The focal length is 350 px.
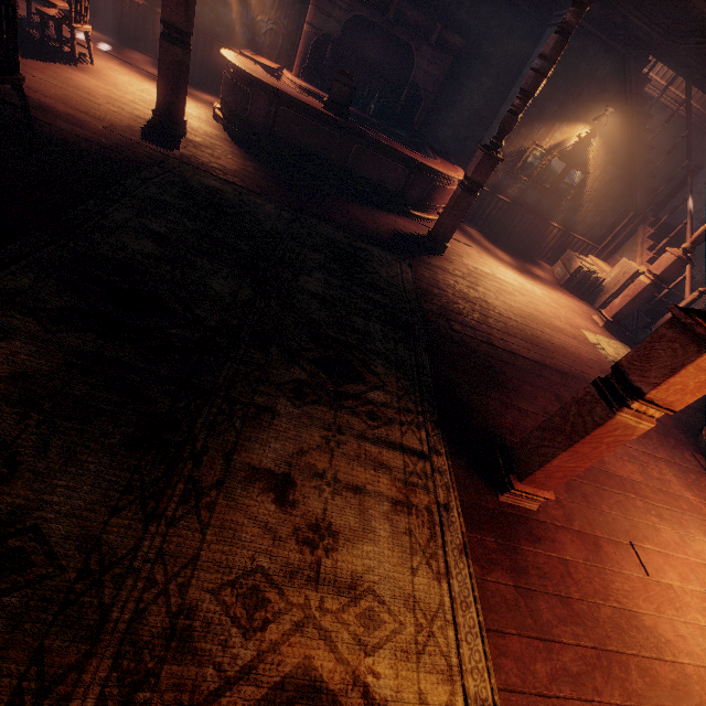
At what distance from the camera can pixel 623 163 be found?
25.0 ft

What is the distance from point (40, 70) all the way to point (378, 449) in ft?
22.4

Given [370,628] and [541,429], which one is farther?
[541,429]

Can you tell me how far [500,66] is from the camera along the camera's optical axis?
25.1 ft

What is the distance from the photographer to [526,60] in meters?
7.57

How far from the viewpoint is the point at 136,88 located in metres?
5.89

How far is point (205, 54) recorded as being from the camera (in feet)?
25.1

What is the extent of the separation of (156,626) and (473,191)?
6085 mm

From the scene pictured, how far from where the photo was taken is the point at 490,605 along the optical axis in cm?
204

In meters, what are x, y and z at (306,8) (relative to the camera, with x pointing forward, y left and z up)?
(7.17, 0.95, 7.00)

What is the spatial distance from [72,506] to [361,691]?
1.50 meters

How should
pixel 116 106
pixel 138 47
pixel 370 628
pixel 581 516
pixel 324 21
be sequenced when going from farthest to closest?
pixel 138 47 → pixel 324 21 → pixel 116 106 → pixel 581 516 → pixel 370 628

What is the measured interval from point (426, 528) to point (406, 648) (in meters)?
0.62

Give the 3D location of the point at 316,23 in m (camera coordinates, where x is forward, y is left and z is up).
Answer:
(7.02, 0.73, 6.54)

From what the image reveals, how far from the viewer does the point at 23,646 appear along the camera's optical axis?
1.23 meters

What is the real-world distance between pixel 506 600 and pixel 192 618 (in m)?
1.75

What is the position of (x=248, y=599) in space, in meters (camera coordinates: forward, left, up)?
(1.58, 0.47, -1.11)

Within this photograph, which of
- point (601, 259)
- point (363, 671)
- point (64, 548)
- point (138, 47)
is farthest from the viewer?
point (601, 259)

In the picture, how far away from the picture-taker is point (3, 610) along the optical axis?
4.17 feet

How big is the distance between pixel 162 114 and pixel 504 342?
5686mm

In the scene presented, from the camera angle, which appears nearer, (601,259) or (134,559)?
(134,559)

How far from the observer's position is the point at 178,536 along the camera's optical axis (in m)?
1.64

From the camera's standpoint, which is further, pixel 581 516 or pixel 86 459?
pixel 581 516
